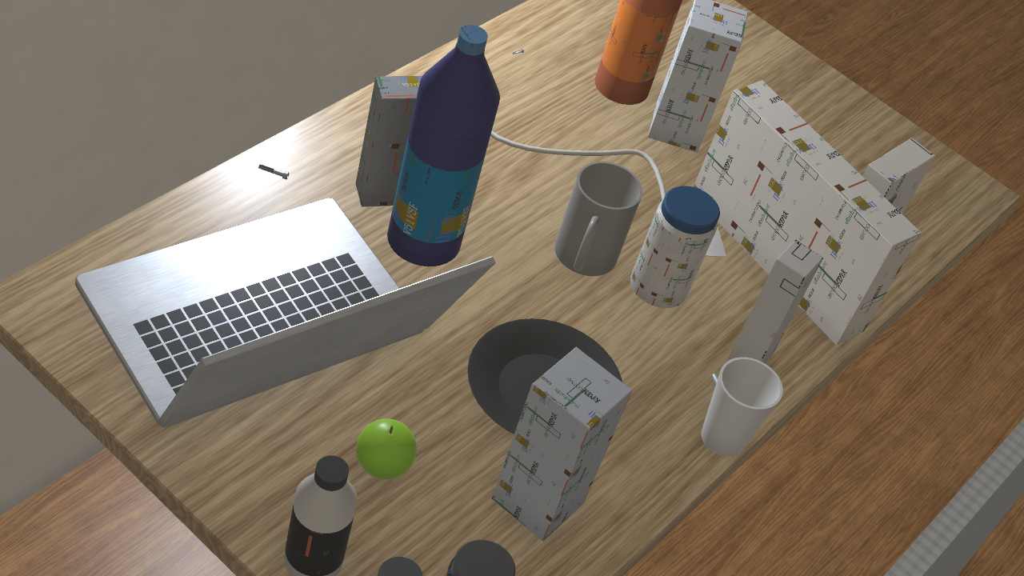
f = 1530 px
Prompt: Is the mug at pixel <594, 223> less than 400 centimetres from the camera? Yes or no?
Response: yes

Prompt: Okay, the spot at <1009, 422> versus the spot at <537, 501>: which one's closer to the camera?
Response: the spot at <537, 501>

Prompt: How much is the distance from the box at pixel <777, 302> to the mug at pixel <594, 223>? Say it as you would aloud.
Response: twenty-two centimetres

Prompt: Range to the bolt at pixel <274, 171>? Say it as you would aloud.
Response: one hundred eighty-three centimetres

